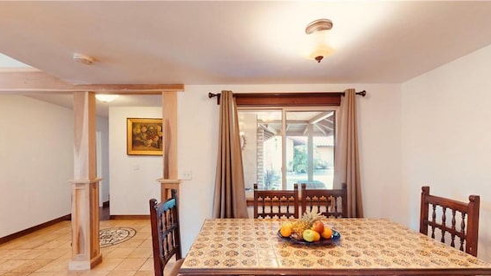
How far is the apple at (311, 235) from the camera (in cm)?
144.1
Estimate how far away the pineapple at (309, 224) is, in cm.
153.8
